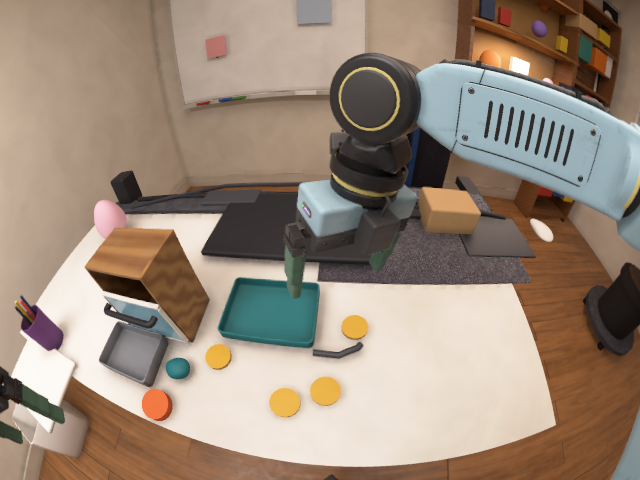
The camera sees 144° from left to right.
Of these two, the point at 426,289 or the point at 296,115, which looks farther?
the point at 296,115

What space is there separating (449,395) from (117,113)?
2463mm

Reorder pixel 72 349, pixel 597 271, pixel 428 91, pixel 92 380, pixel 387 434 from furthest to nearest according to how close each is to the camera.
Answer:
pixel 597 271
pixel 72 349
pixel 92 380
pixel 387 434
pixel 428 91

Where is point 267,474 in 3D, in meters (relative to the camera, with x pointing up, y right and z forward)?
(-1.017, -0.228, 0.756)

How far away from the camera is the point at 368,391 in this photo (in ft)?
1.32

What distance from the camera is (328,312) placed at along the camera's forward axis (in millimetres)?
536

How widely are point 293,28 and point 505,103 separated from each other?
81.84 inches

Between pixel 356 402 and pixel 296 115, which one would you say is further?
pixel 296 115

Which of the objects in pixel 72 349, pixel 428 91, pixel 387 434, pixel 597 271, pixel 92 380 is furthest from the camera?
pixel 597 271

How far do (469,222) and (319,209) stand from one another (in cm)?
65.3

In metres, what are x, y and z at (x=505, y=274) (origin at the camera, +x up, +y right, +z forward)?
(-0.097, 0.519, 0.578)

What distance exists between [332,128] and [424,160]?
1.16 metres

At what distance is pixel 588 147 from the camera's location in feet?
0.27

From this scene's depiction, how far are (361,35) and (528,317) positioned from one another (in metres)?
2.34

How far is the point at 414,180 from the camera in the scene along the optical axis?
1273mm

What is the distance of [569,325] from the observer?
1126 mm

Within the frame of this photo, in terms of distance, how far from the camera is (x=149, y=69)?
1.59 metres

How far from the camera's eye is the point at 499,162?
0.13m

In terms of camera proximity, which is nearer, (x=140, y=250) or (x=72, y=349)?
(x=140, y=250)

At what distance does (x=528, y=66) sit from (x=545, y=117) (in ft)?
7.44

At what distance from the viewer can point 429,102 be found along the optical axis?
0.14 meters

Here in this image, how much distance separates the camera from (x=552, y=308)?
125.9 cm

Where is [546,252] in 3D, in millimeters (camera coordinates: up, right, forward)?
(-114, 2063, 1673)
